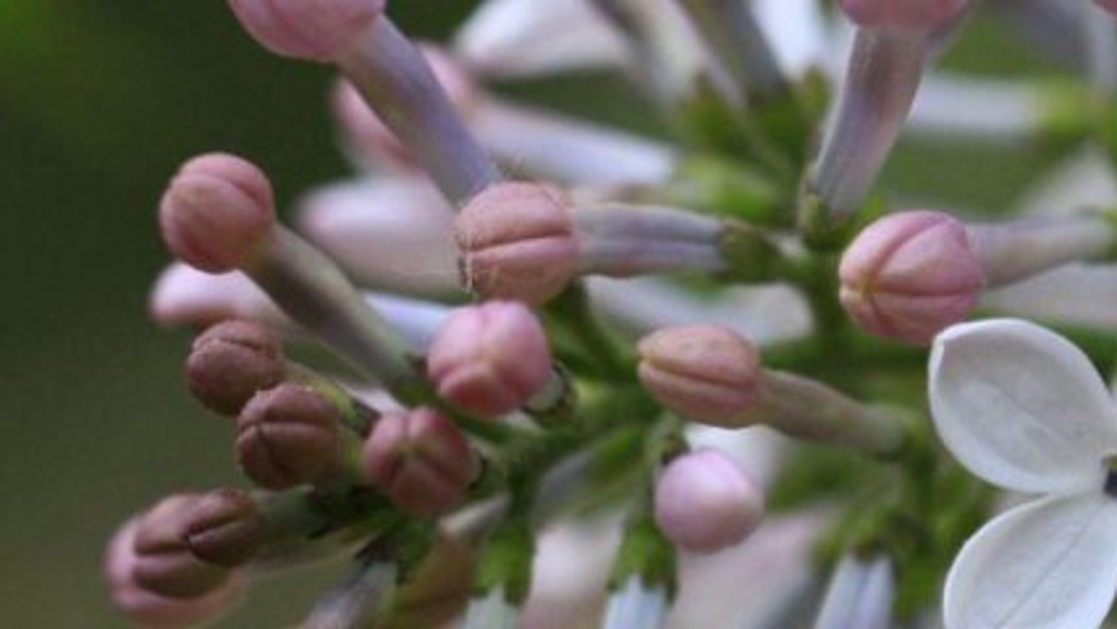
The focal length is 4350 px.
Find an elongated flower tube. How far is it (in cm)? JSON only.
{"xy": [586, 242], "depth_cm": 17.7}
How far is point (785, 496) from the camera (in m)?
0.215
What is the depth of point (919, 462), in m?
0.193
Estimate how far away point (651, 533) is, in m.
0.183
